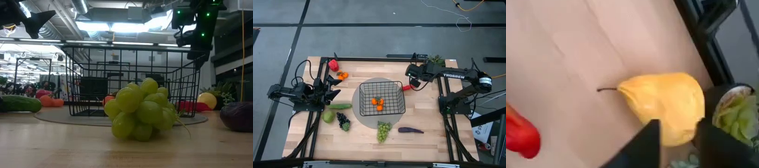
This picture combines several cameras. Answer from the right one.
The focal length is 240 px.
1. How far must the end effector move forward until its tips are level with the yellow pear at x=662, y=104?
5.0 in
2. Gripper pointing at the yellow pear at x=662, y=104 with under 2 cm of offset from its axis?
no
